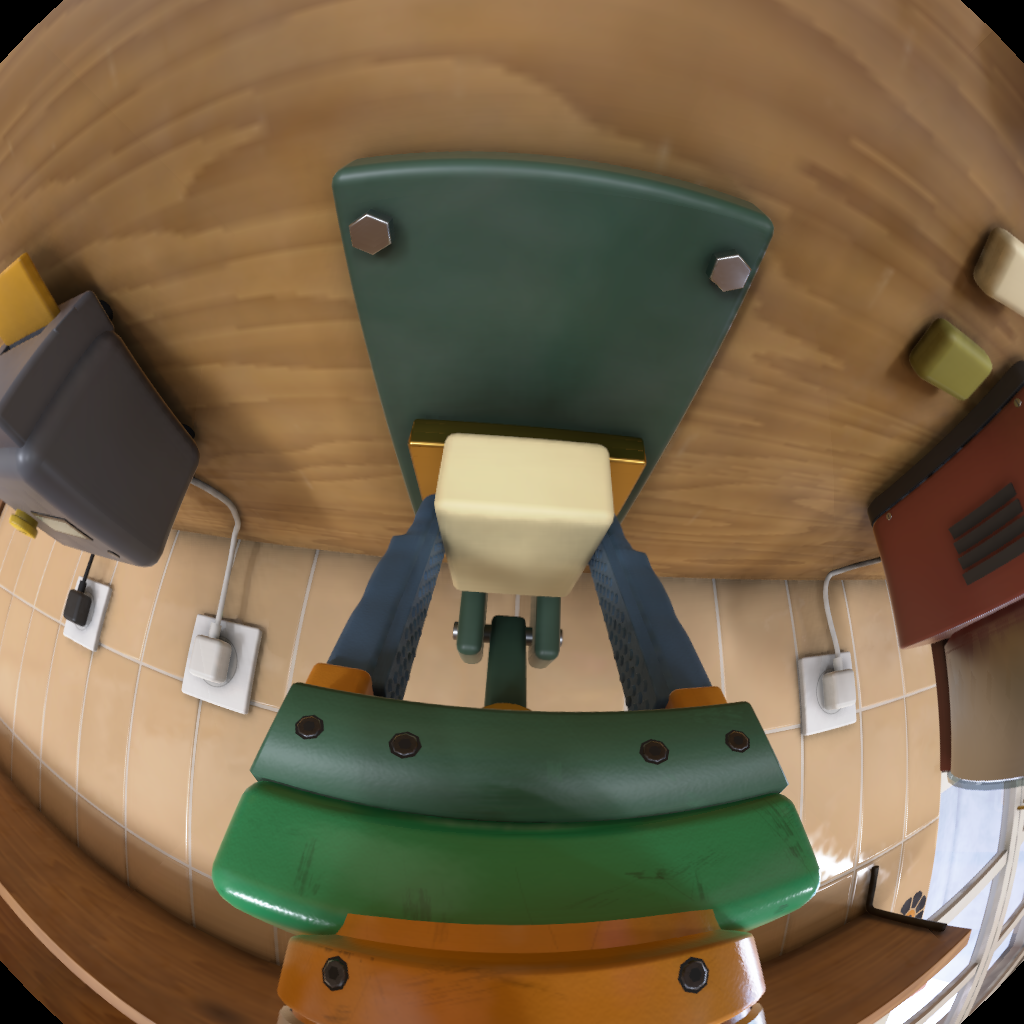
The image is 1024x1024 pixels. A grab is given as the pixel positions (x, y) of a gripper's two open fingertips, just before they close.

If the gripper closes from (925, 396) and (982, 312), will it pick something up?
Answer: Yes

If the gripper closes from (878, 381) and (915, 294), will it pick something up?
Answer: No

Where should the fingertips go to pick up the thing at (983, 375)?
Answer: [[920, 387], [974, 315]]

